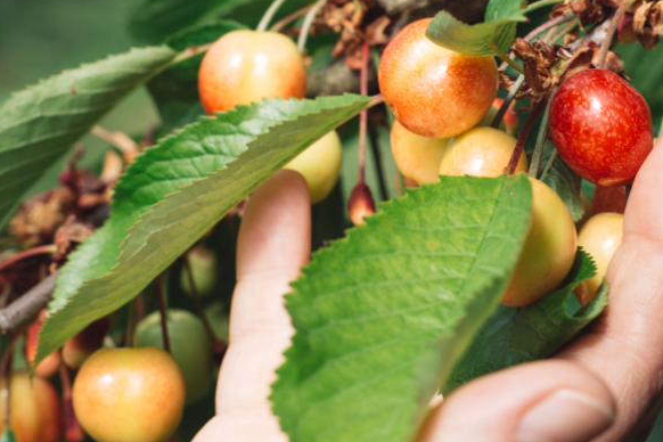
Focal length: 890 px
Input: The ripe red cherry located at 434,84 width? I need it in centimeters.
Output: 2.2 cm
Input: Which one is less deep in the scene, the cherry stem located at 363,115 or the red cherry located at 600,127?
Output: the red cherry
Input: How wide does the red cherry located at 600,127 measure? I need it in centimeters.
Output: 1.7 cm
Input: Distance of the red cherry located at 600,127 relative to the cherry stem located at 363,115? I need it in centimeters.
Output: 6.7 cm
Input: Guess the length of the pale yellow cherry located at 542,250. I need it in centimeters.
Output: 1.9 cm
